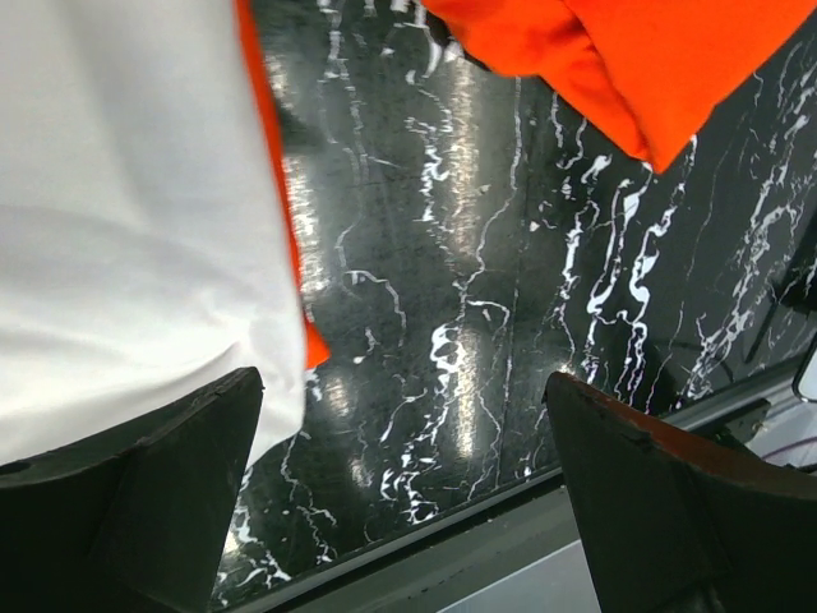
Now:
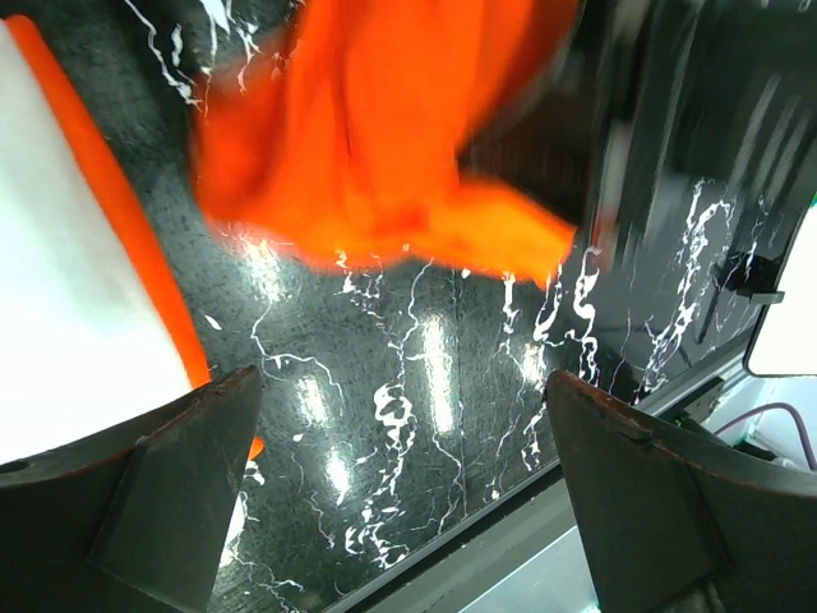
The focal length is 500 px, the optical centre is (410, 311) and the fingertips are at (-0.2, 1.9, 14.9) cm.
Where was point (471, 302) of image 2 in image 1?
[534, 257]
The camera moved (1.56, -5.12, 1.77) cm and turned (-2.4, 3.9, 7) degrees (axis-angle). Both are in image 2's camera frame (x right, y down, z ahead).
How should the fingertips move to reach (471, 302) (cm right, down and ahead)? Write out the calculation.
Same point in image 1: (534, 257)
Lens distortion: small
Without the rotation = (534, 257) rotated by (2.4, -3.9, -7) degrees = (490, 224)
Shift in y = 224 − 302 = -78 px
Pixels from centre = 224 − 311 = -87 px
Depth = (focal length × move down − pixels from centre × move ahead) ÷ shift = (500 × (-5.12) − (-87) × 1.77) ÷ (-78) = (-2560 − (-153.99)) ÷ (-78) = -2406.01 ÷ (-78) = 30.8 cm
Right of the camera = (x − centre x) × depth ÷ focal length = (471 − 410) × 30.8 ÷ 500 = 3.8 cm
Down from the camera = (y − centre y) × depth ÷ focal length = (302 − 311) × 30.8 ÷ 500 = -0.6 cm
From the fingertips = (right, down, depth) − fingertips = (3.8, -0.6, 30.8) − (-0.2, 1.9, 14.9) = (4.0, -2.5, 15.9) cm
Is that point where the fingertips would close? no
